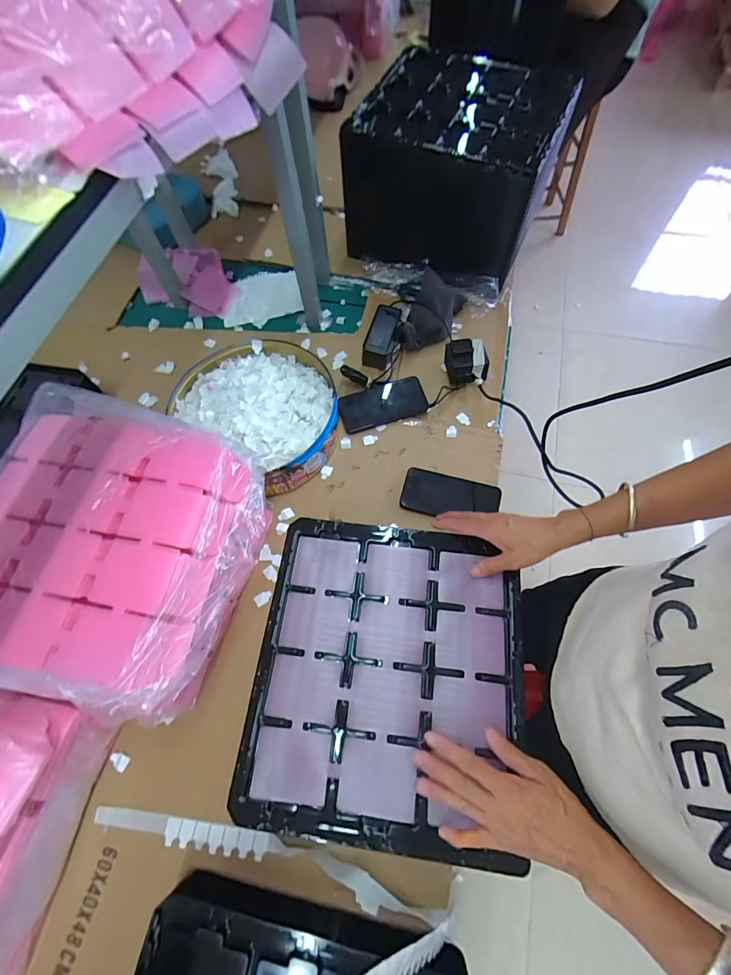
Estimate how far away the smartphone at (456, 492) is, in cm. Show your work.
Edges: (402, 487), (498, 510)
Physical span across the line of sight: about 17.3 cm
Span in pixels = sqrt((498 - 402)^2 + (510 - 487)^2) = 99 px
Focal length: about 400 px
Depth = focal length * physical span / span in pixels = 400 * 17.3 / 99 = 69.9 cm
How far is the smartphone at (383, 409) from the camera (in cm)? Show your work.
Edges: (340, 415), (424, 392)
Physical span across the line of sight: about 16.9 cm
Span in pixels = sqrt((424 - 340)^2 + (415 - 392)^2) = 87 px
Depth = focal length * physical span / span in pixels = 400 * 16.9 / 87 = 77.7 cm
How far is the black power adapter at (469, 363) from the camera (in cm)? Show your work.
Edges: (463, 338), (463, 386)
Physical span across the line of sight: about 9.5 cm
Span in pixels = 386 - 338 = 48 px
Depth = focal length * physical span / span in pixels = 400 * 9.5 / 48 = 79.2 cm
